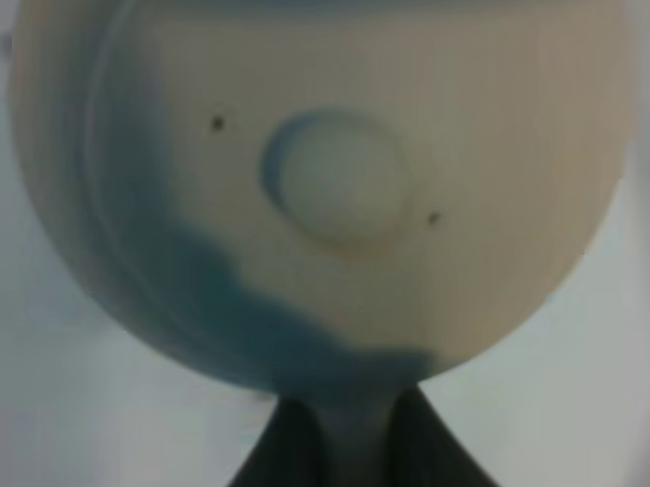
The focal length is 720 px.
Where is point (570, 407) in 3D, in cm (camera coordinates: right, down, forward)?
(11.3, 7.6, 33.5)

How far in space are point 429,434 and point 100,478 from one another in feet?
0.56

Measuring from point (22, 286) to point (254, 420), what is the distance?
0.384 feet

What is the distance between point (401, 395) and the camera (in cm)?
11.2

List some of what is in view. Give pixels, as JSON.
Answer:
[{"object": "brown teapot", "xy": [341, 178]}]

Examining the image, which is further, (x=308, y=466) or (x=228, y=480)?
(x=228, y=480)

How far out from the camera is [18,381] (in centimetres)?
20.7

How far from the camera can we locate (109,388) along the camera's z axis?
23.1 cm

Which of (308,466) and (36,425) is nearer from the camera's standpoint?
(308,466)

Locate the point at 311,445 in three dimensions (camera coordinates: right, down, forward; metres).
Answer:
(-0.002, 0.028, 0.099)

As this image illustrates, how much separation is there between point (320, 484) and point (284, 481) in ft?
0.06

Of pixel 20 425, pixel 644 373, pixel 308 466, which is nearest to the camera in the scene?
pixel 308 466

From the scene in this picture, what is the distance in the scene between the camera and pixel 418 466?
9.0 cm

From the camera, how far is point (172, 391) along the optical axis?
25.2cm

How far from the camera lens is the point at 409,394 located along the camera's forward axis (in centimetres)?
11.3

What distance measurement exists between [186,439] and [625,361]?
0.716ft

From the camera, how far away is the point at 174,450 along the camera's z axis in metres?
0.26

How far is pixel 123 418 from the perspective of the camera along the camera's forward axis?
23.7 cm
